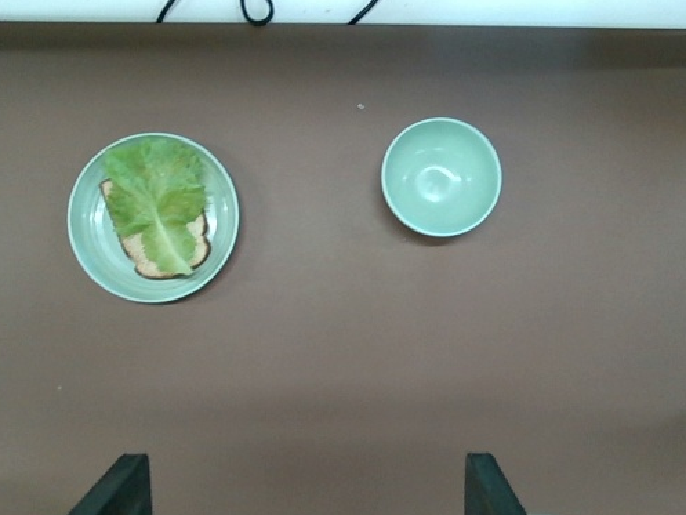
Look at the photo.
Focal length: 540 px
In this picture, how far from the camera is the surface at (24, 467)? Report lengths in centimetres. No need to be exact. Leave out the unit.
63
Is the surface at (556, 296) more distant from the camera than 40 cm? Yes or no?
yes
Camera-to-surface at (380, 238) range? Report lengths in centimetres. No need to be exact. Leave out the unit.
65
what is distance of the mint-green bowl located at (442, 176) to the camera
Report lengths in centimetres. No need to be exact. Leave out the unit.
64
Depth reading at the green plate located at (86, 229)? Report lengths in centimetres. No need to be exact. Leave out the unit.
63
Are the camera and the surface at (602, 428) less than 100 cm apart? Yes or no?
yes
Along the viewing direction, how far away is the surface at (300, 95)? Report lengths in centimetres. No need to be exact. Leave out the unit.
66
